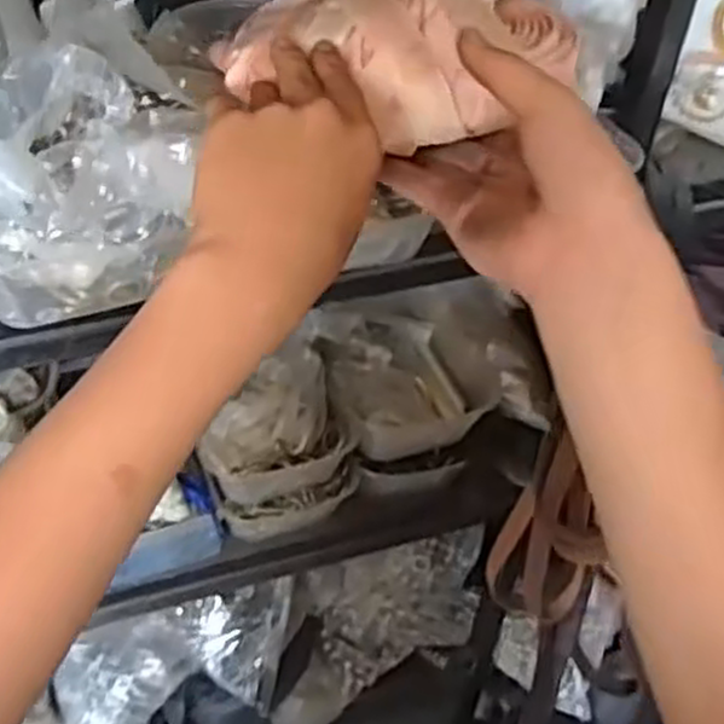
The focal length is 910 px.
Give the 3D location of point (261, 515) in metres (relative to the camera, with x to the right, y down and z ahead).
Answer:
(-0.076, 0.109, 0.665)

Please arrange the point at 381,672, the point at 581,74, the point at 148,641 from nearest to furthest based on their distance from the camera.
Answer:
the point at 581,74
the point at 148,641
the point at 381,672

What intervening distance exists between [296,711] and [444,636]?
160mm

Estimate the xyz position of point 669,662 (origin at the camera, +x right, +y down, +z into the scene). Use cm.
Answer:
(10.6, 10.5, 35.5)

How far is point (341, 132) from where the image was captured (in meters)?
0.372

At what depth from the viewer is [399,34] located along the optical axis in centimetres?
43.6

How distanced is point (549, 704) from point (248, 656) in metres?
0.339

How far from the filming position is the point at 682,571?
1.156ft

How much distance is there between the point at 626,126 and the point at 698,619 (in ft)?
1.033

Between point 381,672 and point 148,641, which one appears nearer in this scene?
point 148,641

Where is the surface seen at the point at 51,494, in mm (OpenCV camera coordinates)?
(-112, 47, 317)

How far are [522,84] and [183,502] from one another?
404 mm

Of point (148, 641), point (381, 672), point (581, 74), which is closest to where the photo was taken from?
point (581, 74)

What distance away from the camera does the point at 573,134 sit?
1.212ft

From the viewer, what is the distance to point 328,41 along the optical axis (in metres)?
0.445

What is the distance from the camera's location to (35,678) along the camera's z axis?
0.323 meters

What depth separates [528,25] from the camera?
49.7cm

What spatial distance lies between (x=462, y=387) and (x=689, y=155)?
0.224 metres

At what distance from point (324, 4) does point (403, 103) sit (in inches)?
3.36

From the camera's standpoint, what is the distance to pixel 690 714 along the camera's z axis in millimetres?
351

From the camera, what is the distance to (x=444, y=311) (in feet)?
2.434
